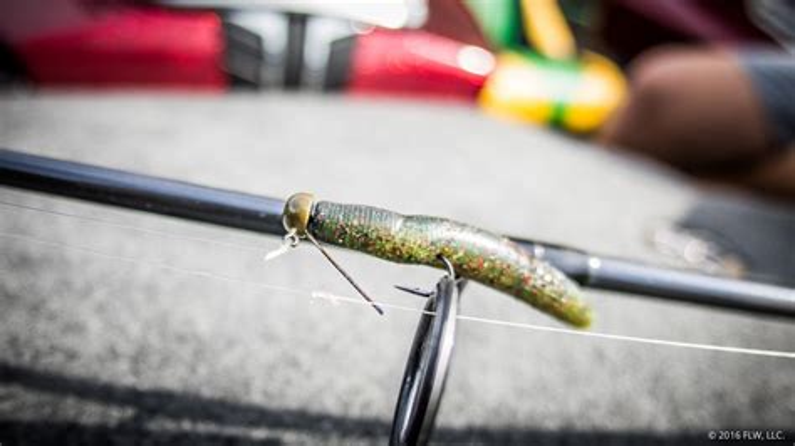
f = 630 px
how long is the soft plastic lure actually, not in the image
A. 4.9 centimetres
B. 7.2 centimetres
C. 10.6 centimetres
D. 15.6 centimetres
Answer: B.
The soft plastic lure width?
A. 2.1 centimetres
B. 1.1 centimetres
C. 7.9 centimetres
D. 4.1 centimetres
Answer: B.
